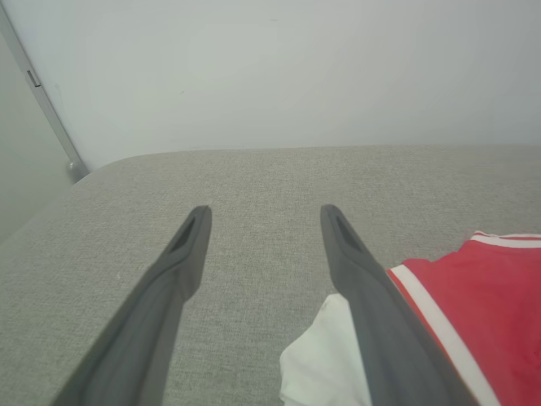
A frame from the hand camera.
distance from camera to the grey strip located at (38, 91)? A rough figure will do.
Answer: 61 centimeters
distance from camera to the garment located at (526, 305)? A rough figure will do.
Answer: 16 centimeters
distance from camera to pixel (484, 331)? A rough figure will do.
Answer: 15 centimeters
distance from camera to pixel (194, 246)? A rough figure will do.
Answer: 9 centimeters
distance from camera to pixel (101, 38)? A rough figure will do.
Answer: 54 centimeters
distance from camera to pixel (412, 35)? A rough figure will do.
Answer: 46 centimeters
